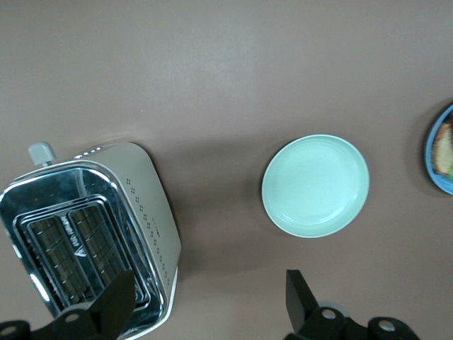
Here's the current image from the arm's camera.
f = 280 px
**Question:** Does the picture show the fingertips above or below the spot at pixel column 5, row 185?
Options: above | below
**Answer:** below

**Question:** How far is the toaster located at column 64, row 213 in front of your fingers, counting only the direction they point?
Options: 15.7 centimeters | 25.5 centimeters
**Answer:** 15.7 centimeters

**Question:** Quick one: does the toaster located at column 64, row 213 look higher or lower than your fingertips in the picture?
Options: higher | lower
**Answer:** higher

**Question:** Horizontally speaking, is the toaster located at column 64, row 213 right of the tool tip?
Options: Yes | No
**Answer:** No

